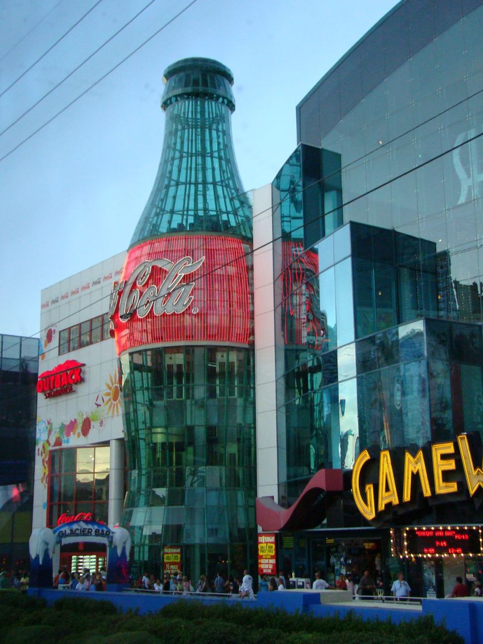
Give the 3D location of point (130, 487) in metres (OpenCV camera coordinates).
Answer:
(-5.56, 8.26, 43.12)

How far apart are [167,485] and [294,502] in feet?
23.5

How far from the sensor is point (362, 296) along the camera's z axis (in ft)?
110

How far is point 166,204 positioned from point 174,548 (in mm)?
17294

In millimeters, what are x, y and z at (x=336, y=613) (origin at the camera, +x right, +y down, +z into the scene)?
(2033, 6217, 18422)

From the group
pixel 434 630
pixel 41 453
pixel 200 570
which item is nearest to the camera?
pixel 434 630

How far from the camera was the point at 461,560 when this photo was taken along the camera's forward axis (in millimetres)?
29062

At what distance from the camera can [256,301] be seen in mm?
42500

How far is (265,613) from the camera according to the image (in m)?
19.7

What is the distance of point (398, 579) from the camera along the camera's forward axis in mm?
27844

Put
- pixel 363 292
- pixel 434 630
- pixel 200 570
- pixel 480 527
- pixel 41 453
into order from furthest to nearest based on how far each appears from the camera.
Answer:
pixel 41 453, pixel 200 570, pixel 363 292, pixel 480 527, pixel 434 630

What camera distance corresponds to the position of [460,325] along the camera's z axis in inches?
1203

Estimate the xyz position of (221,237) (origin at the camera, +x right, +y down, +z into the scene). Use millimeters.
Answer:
(-982, -4220, 43000)

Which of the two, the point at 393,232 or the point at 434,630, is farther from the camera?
the point at 393,232

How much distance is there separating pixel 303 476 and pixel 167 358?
9487 mm

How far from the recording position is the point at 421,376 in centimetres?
2956

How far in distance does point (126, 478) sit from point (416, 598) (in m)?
31.0

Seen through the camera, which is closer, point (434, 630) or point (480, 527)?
point (434, 630)

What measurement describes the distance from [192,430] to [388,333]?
14041 millimetres

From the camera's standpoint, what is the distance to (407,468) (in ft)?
93.8

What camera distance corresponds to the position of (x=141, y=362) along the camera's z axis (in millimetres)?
43219

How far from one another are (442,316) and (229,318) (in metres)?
11.8
